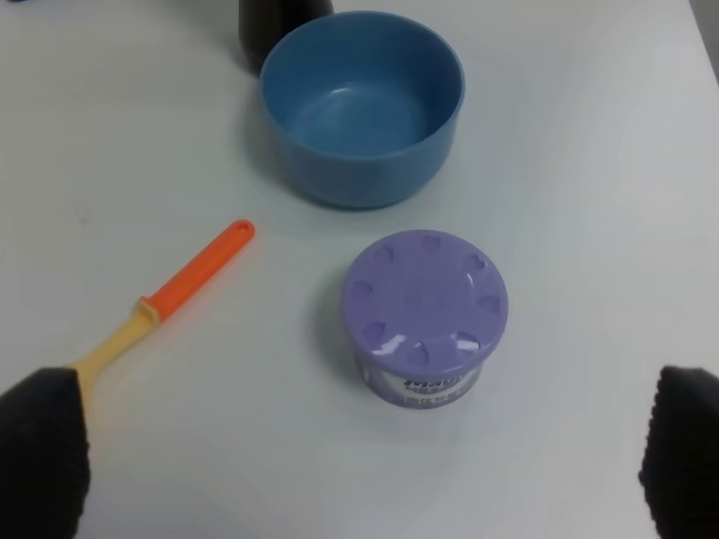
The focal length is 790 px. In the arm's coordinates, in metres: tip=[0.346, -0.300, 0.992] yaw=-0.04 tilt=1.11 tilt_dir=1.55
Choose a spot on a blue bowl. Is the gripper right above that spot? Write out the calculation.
Blue bowl: at (361, 107)
Where the gripper would land: below the picture
Error right in the picture: about 0.007 m
Error up in the picture: about 0.325 m
Picture right, in the arm's axes = (cos(yaw), sin(yaw)) = (cos(-0.04), sin(-0.04)) = (0.999, -0.040)
Picture up, in the arm's axes = (-sin(yaw), cos(yaw)) = (0.040, 0.999)
Move = error right * picture right + error up * picture up = 0.007 * (0.999, -0.040) + 0.325 * (0.040, 0.999) = (0.020, 0.324) m
Target = tip + move = (0.346, -0.300) + (0.020, 0.324) = (0.366, 0.024) m
Distance to move = sqrt(0.020^2 + 0.324^2) = 0.325 m
Lined up (within 0.02 m)? 0.325 >= 0.02, so no
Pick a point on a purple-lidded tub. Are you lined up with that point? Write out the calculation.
Purple-lidded tub: at (423, 317)
Where the gripper would land: below the picture
Error right in the picture: about 0.031 m
Error up in the picture: about 0.144 m
Picture right, in the arm's axes = (cos(yaw), sin(yaw)) = (cos(-0.04), sin(-0.04)) = (0.999, -0.040)
Picture up, in the arm's axes = (-sin(yaw), cos(yaw)) = (0.040, 0.999)
Move = error right * picture right + error up * picture up = 0.031 * (0.999, -0.040) + 0.144 * (0.040, 0.999) = (0.037, 0.143) m
Target = tip + move = (0.346, -0.300) + (0.037, 0.143) = (0.383, -0.157) m
Distance to move = sqrt(0.037^2 + 0.143^2) = 0.148 m
Lined up (within 0.02 m)? 0.148 >= 0.02, so no
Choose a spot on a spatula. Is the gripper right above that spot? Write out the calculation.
Spatula: at (158, 298)
Where the gripper would land: below the picture
Error right in the picture: about -0.101 m
Error up in the picture: about 0.187 m
Picture right, in the arm's axes = (cos(yaw), sin(yaw)) = (cos(-0.04), sin(-0.04)) = (0.999, -0.040)
Picture up, in the arm's axes = (-sin(yaw), cos(yaw)) = (0.040, 0.999)
Move = error right * picture right + error up * picture up = -0.101 * (0.999, -0.040) + 0.187 * (0.040, 0.999) = (-0.093, 0.191) m
Target = tip + move = (0.346, -0.300) + (-0.093, 0.191) = (0.253, -0.109) m
Distance to move = sqrt((-0.093)^2 + 0.191^2) = 0.212 m
Lined up (within 0.02 m)? 0.212 >= 0.02, so no
